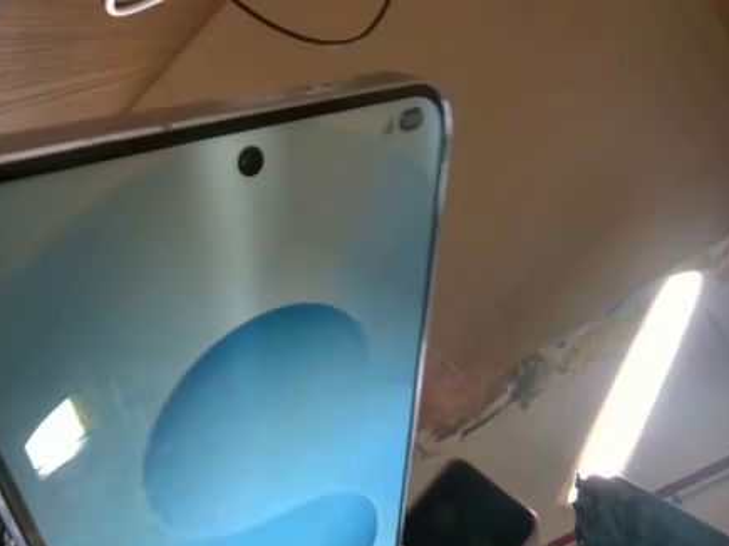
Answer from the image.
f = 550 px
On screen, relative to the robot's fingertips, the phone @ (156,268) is higher.
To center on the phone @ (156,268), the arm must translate left.
